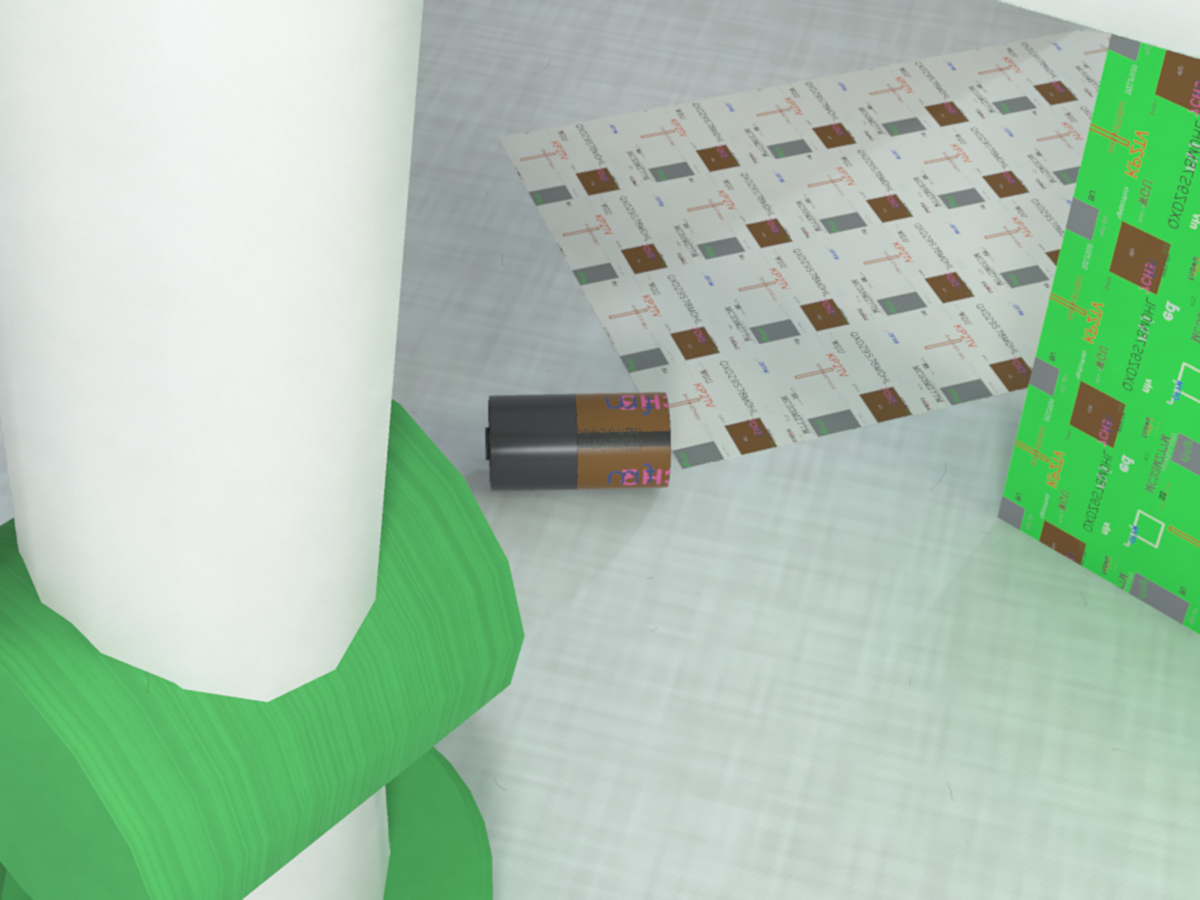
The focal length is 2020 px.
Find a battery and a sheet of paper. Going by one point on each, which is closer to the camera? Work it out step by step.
Battery: at (578, 441), depth ≈ 67.6 cm
Sheet of paper: at (826, 238), depth ≈ 80.5 cm
Compare the depths: 67.6 < 80.5
Closer to the camera: battery
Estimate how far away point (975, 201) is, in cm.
82.6
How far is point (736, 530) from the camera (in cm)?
68.7
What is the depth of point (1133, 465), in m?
0.639
